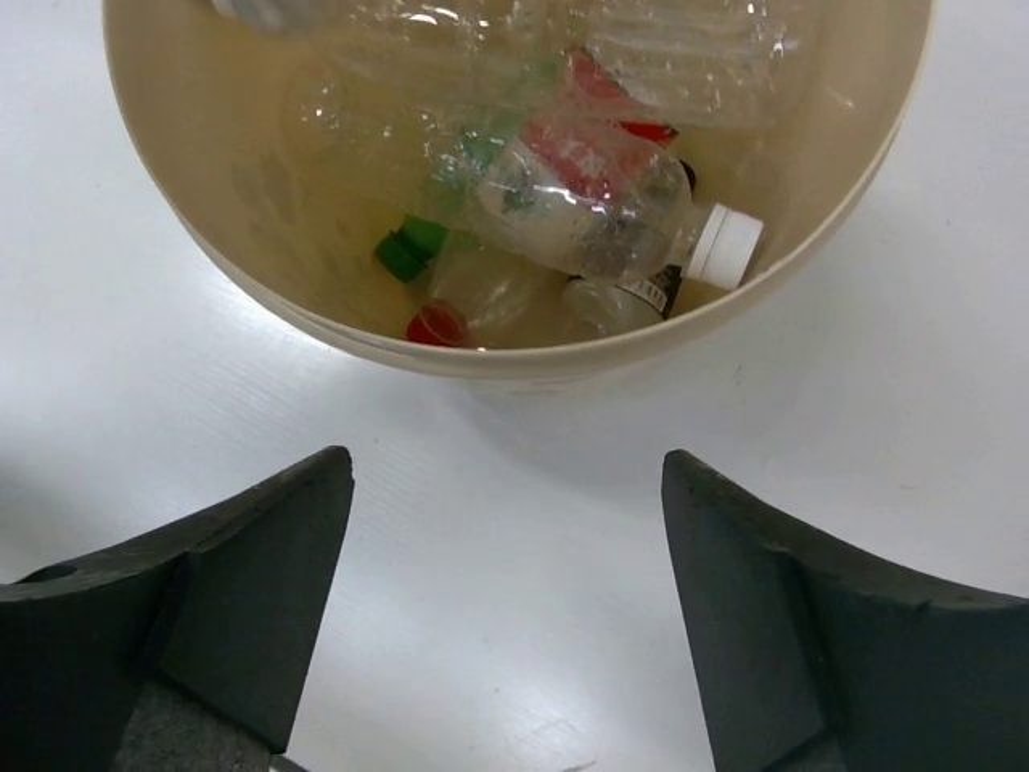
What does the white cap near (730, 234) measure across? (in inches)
0.8 in
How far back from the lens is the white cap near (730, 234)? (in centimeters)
23.9 cm
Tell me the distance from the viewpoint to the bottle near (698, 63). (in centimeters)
27.0 cm
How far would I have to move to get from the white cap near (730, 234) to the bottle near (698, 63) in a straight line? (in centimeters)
8.7 cm
